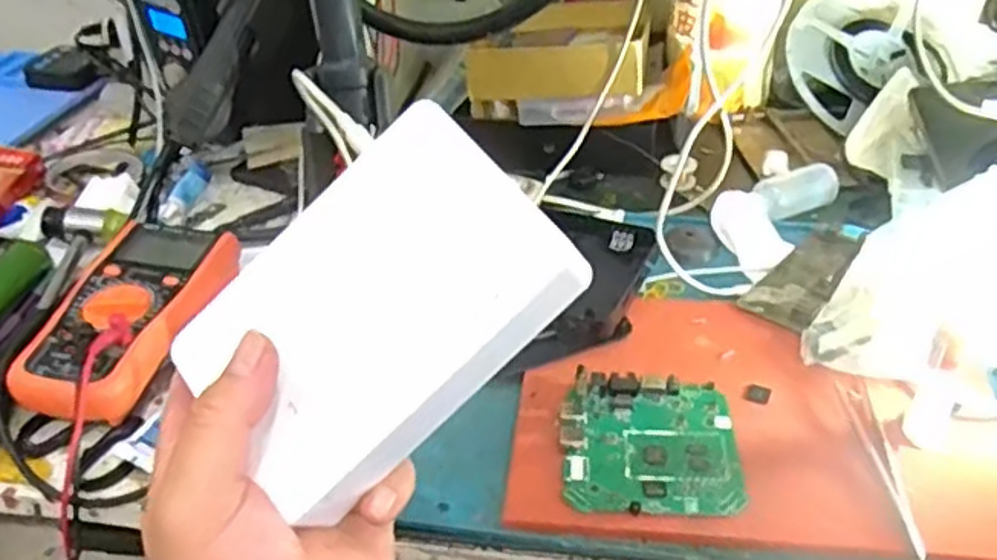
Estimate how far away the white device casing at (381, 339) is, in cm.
31.5
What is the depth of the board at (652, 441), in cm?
50.4
